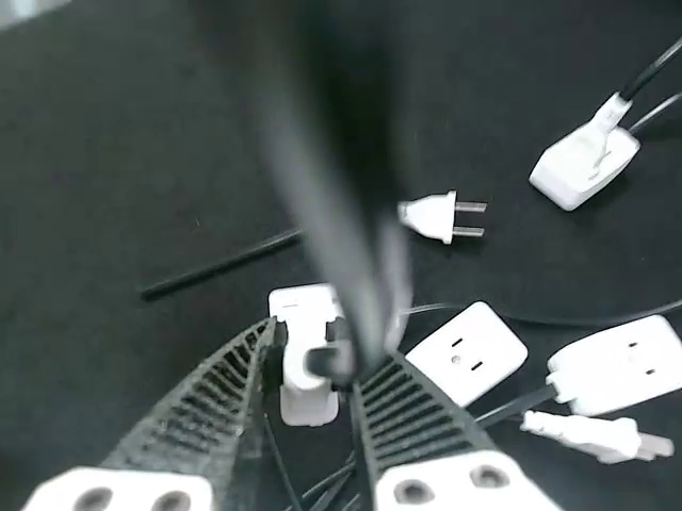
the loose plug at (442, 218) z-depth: 24cm
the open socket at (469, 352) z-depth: 20cm
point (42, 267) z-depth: 24cm
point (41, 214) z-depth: 25cm
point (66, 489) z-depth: 7cm
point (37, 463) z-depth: 20cm
